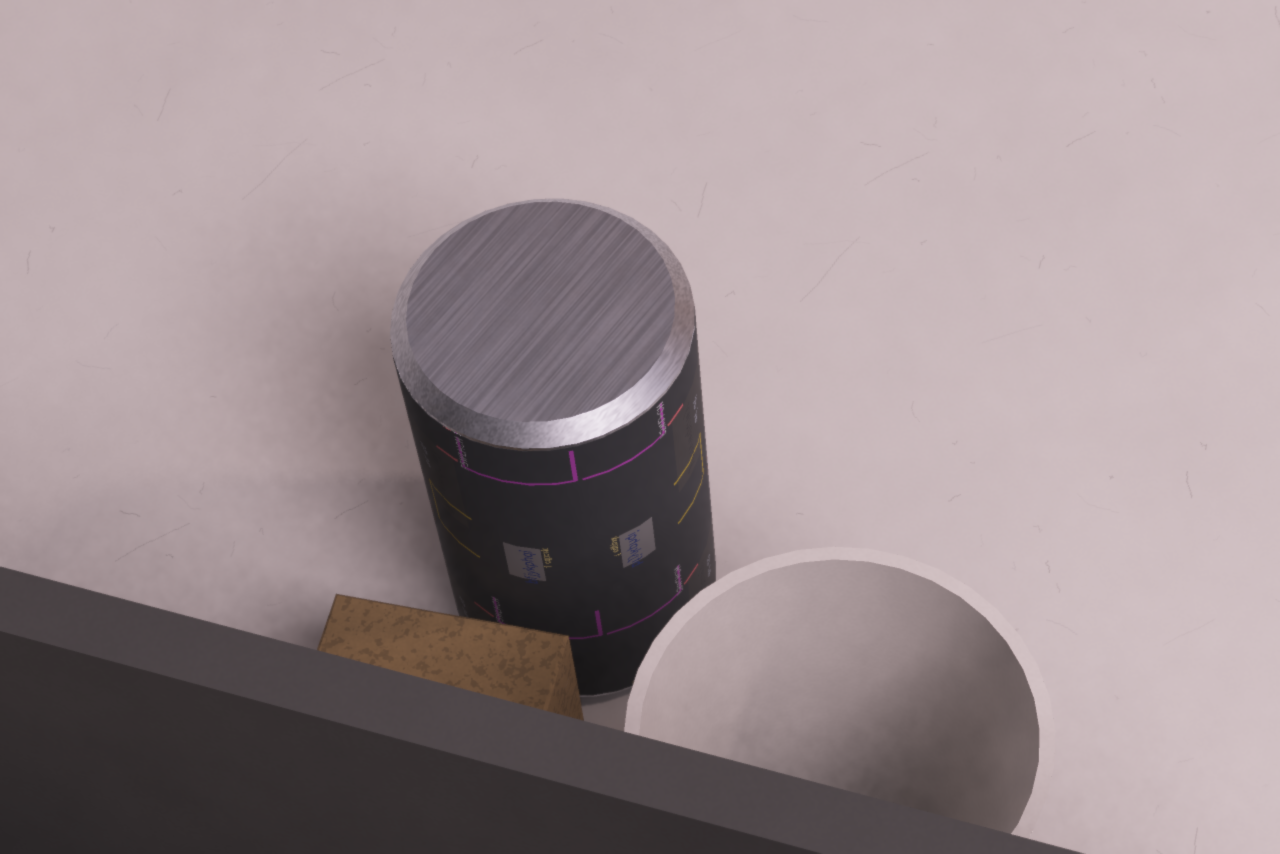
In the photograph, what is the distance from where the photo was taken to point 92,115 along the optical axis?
76.1 centimetres

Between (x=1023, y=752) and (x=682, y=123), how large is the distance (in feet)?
0.904

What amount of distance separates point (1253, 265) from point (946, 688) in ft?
0.682

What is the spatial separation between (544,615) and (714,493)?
0.084 meters

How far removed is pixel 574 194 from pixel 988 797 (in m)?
0.246

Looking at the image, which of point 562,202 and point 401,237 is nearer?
point 562,202

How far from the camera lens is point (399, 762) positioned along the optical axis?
40.7cm

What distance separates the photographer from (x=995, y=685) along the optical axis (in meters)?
0.533

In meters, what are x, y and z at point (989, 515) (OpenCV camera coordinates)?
(0.089, 0.023, 0.668)

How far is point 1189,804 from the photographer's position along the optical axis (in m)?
0.622

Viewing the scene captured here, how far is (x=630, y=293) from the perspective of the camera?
1.847ft

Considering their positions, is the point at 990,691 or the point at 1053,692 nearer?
the point at 990,691

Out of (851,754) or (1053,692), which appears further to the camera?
(1053,692)

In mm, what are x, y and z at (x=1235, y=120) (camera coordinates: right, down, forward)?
(166, -86, 733)

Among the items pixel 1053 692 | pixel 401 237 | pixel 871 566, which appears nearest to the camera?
pixel 871 566

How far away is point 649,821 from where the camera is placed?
39.5 centimetres

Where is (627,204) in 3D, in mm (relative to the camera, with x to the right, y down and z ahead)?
(-3, -62, 730)

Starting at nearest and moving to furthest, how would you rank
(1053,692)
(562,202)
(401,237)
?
(562,202) < (1053,692) < (401,237)

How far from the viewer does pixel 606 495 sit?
56.8cm

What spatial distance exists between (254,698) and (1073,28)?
42.5 cm

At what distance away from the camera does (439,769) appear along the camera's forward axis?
15.92 inches

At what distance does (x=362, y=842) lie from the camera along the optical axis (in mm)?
442

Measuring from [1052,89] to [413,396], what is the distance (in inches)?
10.40
